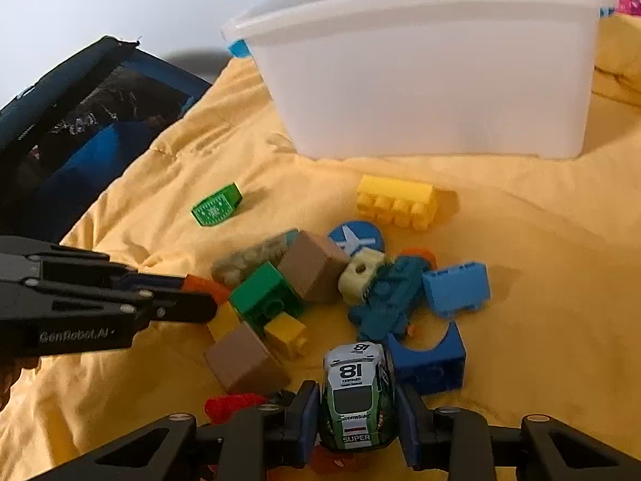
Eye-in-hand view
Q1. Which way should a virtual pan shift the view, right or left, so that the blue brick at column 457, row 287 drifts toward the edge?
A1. Left.

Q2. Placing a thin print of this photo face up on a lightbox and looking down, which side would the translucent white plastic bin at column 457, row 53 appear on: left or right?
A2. Right.

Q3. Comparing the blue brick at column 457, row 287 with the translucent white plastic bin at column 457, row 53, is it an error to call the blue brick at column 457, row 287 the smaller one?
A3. No.

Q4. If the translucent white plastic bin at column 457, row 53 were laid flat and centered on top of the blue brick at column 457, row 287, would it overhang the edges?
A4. Yes.

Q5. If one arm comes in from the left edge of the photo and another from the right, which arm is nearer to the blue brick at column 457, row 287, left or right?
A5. Right.

